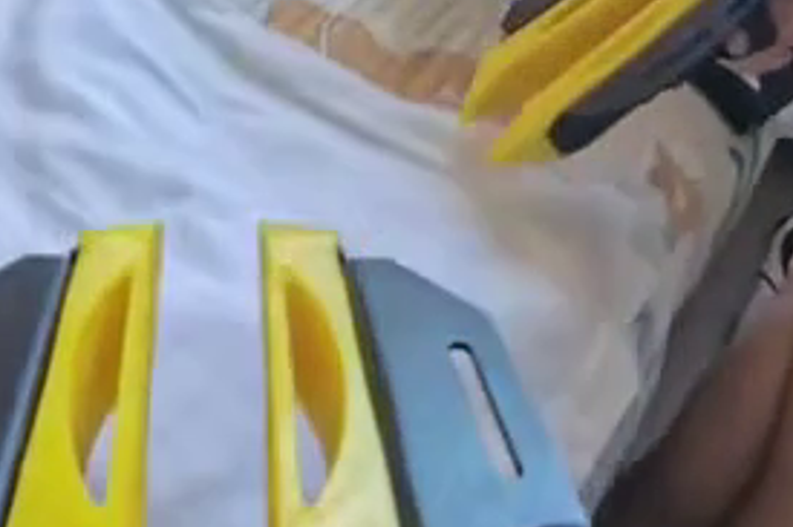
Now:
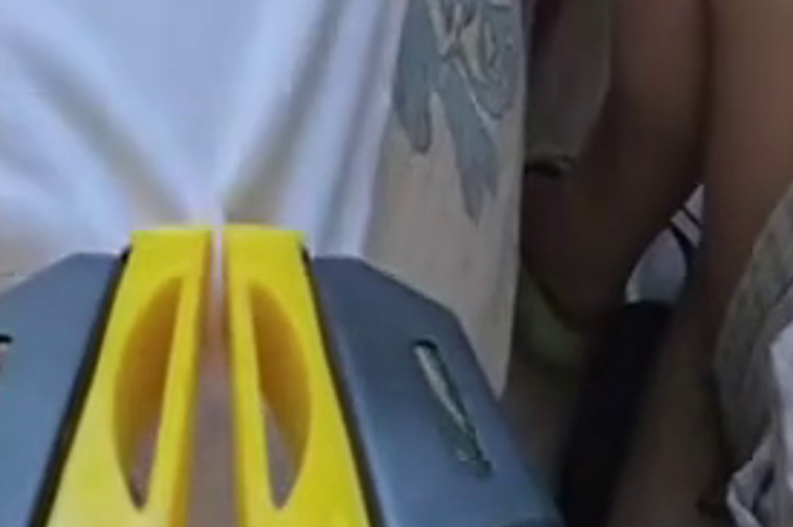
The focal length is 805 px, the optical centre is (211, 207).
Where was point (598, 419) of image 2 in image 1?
out of view
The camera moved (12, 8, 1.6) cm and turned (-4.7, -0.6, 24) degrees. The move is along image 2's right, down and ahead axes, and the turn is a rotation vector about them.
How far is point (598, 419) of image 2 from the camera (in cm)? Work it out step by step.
Same point in image 1: out of view, so can't triangulate
Depth by eye ≈ 66.3 cm
